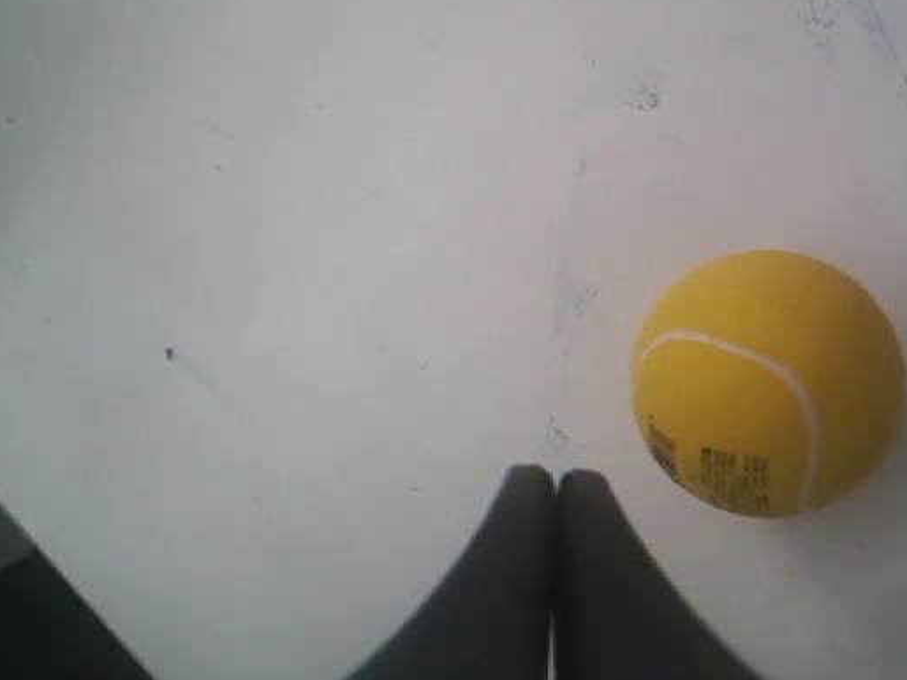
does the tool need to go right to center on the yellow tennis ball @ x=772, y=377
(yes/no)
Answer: yes
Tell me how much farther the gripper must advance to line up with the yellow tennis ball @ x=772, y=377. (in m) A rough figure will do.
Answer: About 0.05 metres.
